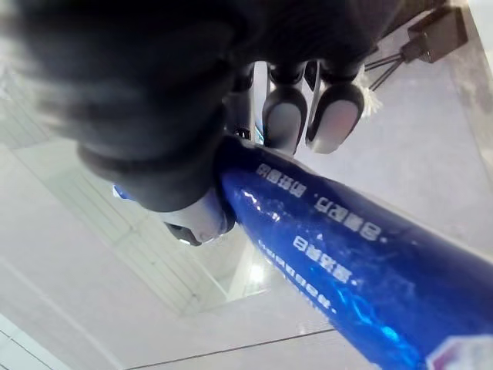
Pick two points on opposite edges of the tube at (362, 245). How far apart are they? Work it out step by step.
True span ≈ 3.6 cm
Opposite edges: (326, 316), (382, 207)
Span in pixels = √((382 − 326)² + (316 − 207)²) = 123 px
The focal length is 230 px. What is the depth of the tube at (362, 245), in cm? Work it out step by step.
Distance = focal length × true span / span in pixels = 230 × 3.6 / 123 = 6.7 cm
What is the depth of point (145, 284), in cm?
79.2
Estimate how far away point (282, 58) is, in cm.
6.8
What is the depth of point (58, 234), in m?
0.772
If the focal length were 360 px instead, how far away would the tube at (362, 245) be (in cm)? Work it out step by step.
Distance = focal length × true span / span in pixels = 360 × 3.6 / 123 = 10.5 cm
